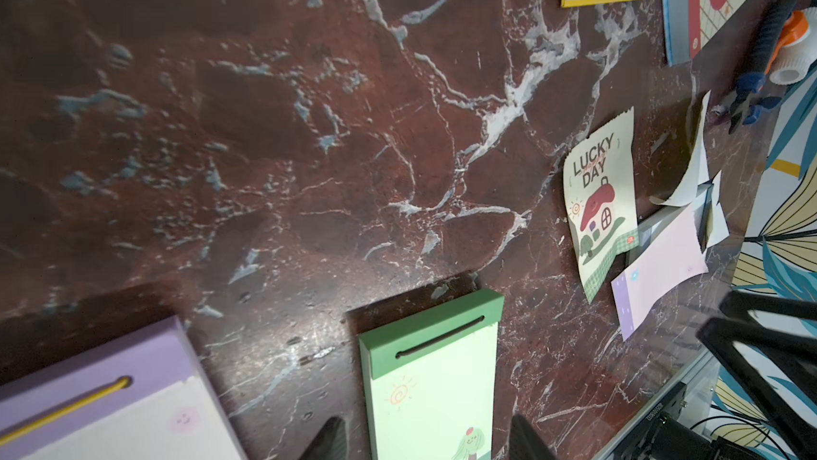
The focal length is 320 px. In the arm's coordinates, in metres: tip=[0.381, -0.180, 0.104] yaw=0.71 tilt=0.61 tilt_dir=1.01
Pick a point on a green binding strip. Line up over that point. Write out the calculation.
Green binding strip: at (402, 340)
Going straight down, the gripper lands at: (332, 311)
Gap right in the image ≈ 0.029 m
Gap up in the image ≈ -0.017 m
Image right, in the arm's axes = (cos(yaw), sin(yaw)) = (cos(0.71), sin(0.71)) = (0.758, 0.652)
Image up, in the arm's axes = (-sin(yaw), cos(yaw)) = (-0.652, 0.758)
Move = gap right × image right + gap up × image up = 0.029 × (0.758, 0.652) + (-0.017) × (-0.652, 0.758) = (0.033, 0.006) m
Goal = tip + move = (0.381, -0.180) + (0.033, 0.006) = (0.414, -0.174) m
Length of the move = √(0.033² + 0.006²) = 0.034 m
Lined up already (within 0.02 m)? 0.034 ≥ 0.02, so no
